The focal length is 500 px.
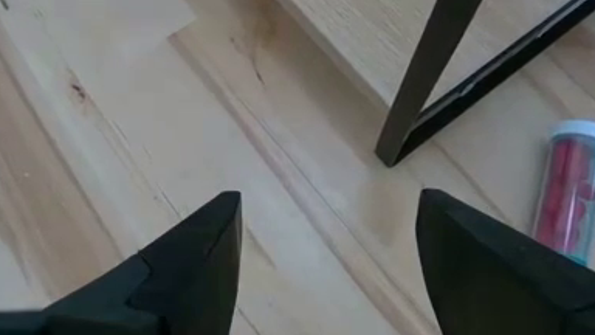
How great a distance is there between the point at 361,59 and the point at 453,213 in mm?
129

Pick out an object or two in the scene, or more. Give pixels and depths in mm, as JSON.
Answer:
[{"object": "pink vial", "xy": [569, 189], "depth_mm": 223}]

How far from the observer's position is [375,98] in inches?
8.19

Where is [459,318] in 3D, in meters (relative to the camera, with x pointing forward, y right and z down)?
(0.088, 0.027, 0.025)

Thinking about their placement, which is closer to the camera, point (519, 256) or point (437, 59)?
point (519, 256)

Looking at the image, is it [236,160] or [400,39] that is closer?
[400,39]

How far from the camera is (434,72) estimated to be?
0.506 feet

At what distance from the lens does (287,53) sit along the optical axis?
10.22 inches

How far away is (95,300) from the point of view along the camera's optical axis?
62 mm

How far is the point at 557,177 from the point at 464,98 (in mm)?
53

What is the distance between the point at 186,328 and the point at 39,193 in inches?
7.79

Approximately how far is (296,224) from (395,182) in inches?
1.99

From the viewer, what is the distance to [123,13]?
0.267 m

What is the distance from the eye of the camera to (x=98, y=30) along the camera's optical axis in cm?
26.4

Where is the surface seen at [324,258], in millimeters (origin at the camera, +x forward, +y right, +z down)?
(226, 12, 40)

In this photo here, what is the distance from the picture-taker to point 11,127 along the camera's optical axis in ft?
0.805

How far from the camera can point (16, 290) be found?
0.724 ft

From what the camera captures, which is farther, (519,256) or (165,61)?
(165,61)
